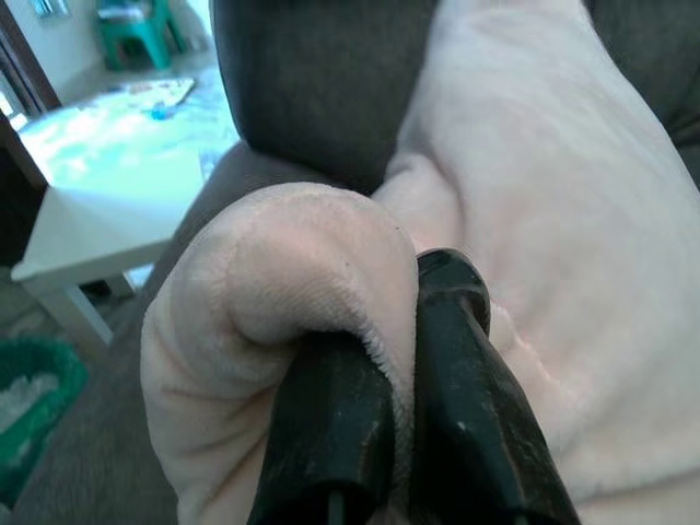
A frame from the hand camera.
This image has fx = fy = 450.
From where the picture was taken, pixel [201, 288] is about 7 cm away.
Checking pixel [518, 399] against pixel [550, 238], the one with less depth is pixel [518, 399].
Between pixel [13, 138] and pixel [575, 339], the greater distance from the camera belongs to pixel [13, 138].
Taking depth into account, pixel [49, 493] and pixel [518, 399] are 31 cm apart.
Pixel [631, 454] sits 10 cm from the camera.
